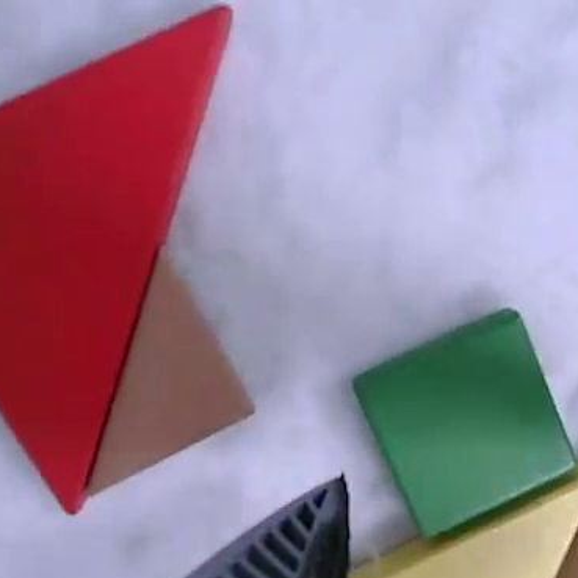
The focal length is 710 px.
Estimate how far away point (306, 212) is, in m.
0.134
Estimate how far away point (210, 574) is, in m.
0.097
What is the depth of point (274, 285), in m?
0.136
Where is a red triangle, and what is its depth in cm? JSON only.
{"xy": [49, 235], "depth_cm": 11.9}
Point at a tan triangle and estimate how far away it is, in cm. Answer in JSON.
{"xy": [174, 384], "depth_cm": 12.8}
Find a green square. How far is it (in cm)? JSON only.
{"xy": [466, 420], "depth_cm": 13.7}
